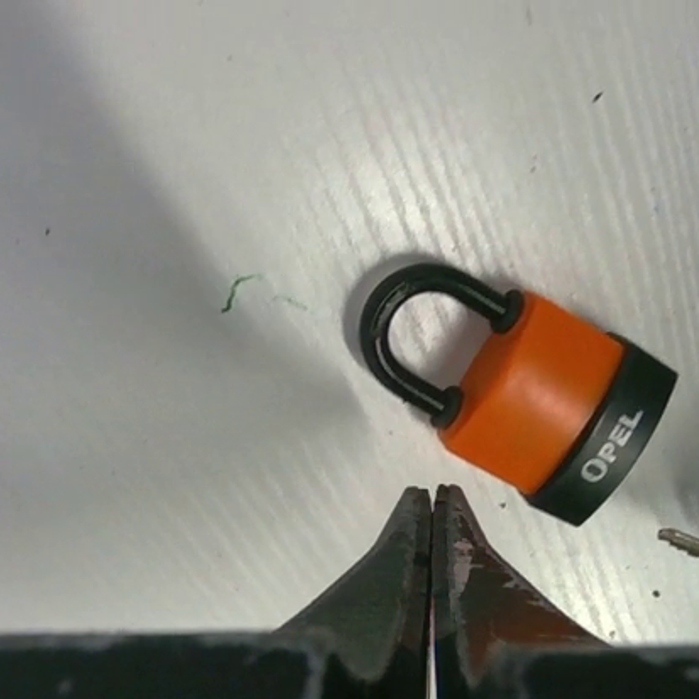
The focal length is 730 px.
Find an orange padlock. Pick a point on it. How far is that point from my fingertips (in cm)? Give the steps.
Where the fingertips would meet: at (433, 500), depth ≈ 14.9 cm
Orange padlock: at (549, 415), depth ≈ 16.5 cm
Forward = object depth − fingertip depth = 16.5 − 14.9 = 1.6 cm
Right of the fingertips ≈ 2.6 cm
Down from the fingertips ≈ -1.7 cm
Total distance = √(forward² + right² + down²) = √(1.6² + 2.6² + (-1.7)²) = 3.5 cm
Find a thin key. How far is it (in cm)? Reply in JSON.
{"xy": [698, 549], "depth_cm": 22.0}
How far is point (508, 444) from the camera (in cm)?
16.7
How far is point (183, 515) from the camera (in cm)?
16.9
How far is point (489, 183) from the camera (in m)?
0.164
